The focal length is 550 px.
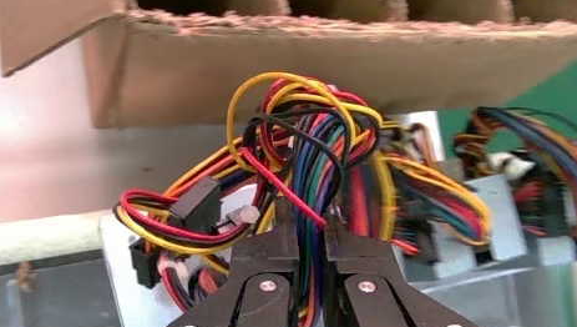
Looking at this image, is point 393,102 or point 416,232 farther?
point 393,102

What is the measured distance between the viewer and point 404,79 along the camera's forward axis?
1.445 ft

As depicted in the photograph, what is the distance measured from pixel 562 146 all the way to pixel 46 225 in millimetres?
389

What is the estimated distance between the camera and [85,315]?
1.447ft

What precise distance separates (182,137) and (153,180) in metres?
0.057

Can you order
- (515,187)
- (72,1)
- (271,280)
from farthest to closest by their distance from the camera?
(515,187) > (72,1) > (271,280)

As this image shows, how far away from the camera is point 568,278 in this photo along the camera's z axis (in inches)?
23.31

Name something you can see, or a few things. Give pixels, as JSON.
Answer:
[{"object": "wires", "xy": [300, 144]}]

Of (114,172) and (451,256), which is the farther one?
(114,172)

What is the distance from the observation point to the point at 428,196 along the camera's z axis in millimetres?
354

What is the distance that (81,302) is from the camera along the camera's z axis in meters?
0.441

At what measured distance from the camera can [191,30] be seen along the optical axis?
317mm

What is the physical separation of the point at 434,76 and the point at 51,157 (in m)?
0.372

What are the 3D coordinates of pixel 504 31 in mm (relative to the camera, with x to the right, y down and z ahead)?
(158, -96, 413)

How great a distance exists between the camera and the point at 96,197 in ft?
1.807

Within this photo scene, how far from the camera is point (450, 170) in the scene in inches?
19.12

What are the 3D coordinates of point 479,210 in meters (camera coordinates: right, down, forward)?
(0.128, 0.032, 0.369)

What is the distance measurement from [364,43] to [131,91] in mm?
159
